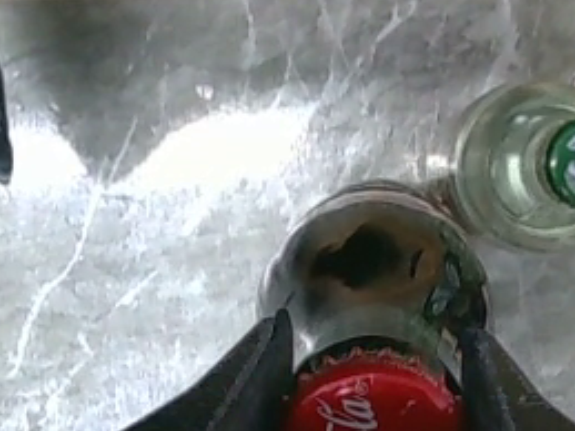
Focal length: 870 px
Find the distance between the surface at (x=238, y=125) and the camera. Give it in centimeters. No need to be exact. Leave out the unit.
42
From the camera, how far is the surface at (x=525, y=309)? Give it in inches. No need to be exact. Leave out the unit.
16
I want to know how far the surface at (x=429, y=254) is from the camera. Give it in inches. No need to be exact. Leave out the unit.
8
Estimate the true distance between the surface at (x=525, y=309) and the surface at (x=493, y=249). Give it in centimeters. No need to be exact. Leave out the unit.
3
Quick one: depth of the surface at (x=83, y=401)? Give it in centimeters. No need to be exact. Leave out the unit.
43
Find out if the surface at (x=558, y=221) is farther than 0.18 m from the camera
yes
